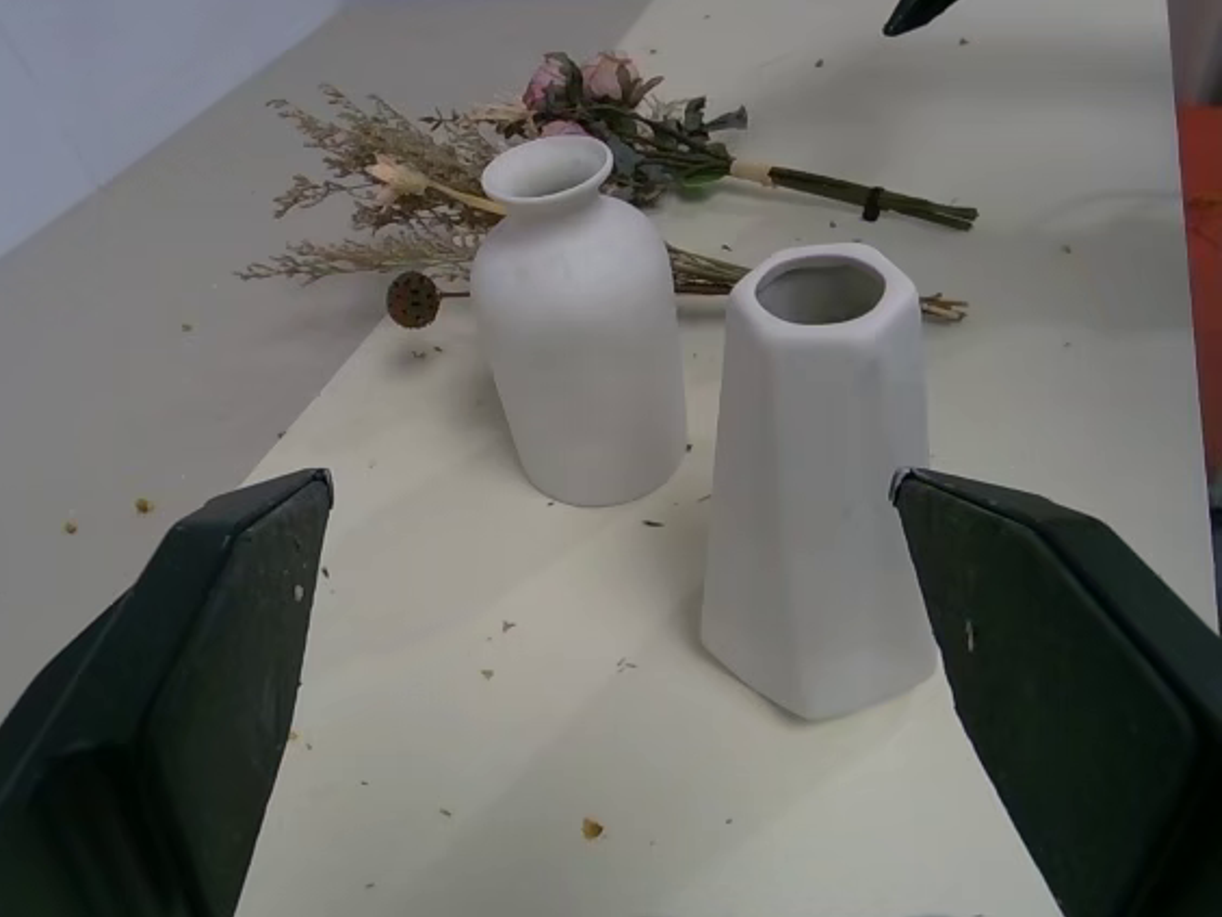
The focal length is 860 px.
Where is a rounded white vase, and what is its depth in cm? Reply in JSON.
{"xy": [568, 274], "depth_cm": 28.1}
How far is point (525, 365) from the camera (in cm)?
30.3
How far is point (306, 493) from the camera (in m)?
0.10
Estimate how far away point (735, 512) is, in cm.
22.8
